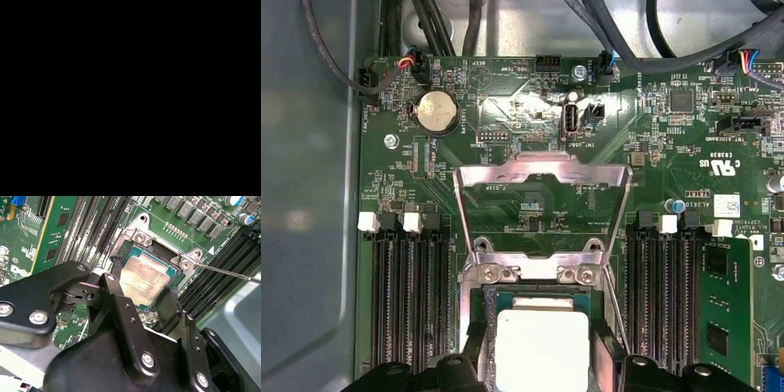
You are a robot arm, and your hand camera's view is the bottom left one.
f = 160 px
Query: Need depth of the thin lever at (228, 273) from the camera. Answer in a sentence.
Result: The distance from the camera to the thin lever at (228, 273) is 11.0 cm.
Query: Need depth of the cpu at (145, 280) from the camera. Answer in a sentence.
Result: The distance from the camera to the cpu at (145, 280) is 14.7 cm.
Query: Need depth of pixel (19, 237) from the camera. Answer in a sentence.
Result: The distance from the camera to pixel (19, 237) is 13.5 cm.
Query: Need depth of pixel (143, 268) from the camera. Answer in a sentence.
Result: The distance from the camera to pixel (143, 268) is 14.1 cm.
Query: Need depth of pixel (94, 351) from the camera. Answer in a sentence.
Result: The distance from the camera to pixel (94, 351) is 6.2 cm.
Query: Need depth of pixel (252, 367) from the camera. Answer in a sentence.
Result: The distance from the camera to pixel (252, 367) is 12.4 cm.
